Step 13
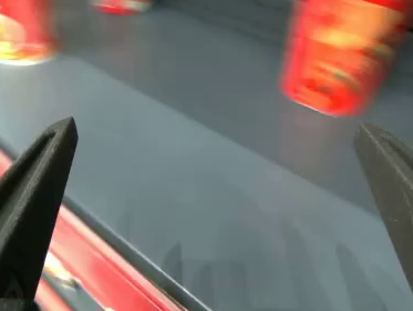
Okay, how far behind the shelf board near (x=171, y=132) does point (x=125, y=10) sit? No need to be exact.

138 mm

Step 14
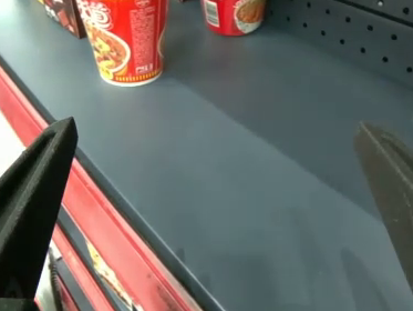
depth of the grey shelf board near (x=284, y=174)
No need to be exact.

264 mm

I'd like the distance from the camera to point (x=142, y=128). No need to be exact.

295 mm

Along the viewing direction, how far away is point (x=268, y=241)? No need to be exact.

229 mm

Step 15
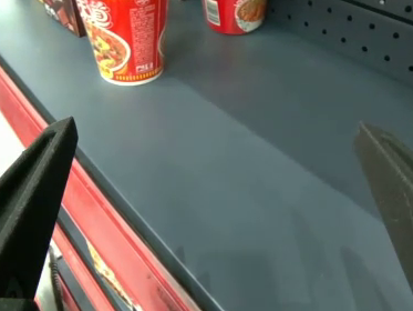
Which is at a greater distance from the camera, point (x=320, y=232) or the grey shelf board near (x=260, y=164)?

the grey shelf board near (x=260, y=164)

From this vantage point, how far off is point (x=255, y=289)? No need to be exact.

209 mm

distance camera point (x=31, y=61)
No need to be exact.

361 mm

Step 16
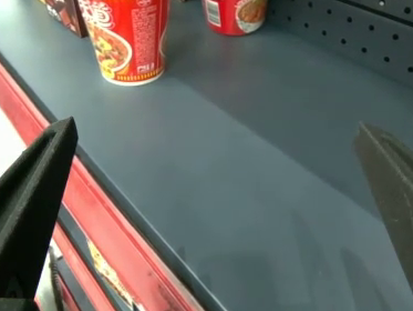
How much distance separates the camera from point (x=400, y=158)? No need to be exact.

104 mm

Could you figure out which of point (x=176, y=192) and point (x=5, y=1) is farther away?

point (x=5, y=1)

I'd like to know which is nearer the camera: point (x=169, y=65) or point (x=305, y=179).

point (x=305, y=179)

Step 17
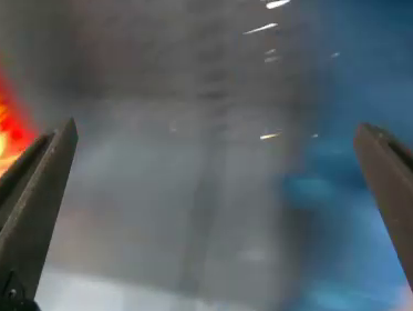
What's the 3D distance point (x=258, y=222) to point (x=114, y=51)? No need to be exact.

196 mm

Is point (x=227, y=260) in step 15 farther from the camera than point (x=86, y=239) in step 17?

no

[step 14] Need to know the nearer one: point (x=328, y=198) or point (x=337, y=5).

point (x=328, y=198)

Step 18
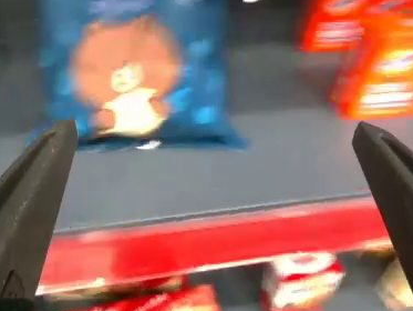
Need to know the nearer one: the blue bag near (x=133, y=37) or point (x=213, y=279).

the blue bag near (x=133, y=37)

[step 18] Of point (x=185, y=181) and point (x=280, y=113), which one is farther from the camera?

point (x=280, y=113)

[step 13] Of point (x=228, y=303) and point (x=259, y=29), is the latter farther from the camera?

yes

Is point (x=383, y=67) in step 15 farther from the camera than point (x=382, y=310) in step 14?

yes

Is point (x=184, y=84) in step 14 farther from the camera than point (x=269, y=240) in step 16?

yes

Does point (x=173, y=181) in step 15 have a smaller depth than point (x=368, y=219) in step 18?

yes

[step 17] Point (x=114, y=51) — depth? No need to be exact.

306 mm

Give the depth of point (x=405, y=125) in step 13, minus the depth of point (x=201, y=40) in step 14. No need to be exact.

-86 mm

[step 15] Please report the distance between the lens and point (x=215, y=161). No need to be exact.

270 mm

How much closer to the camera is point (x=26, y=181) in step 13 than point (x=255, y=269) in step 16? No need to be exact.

125 mm

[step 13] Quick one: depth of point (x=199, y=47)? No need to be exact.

384 mm

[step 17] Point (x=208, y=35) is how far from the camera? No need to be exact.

273 mm

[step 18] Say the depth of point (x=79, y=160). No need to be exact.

308 mm

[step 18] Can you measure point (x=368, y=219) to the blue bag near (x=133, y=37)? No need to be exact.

240 mm

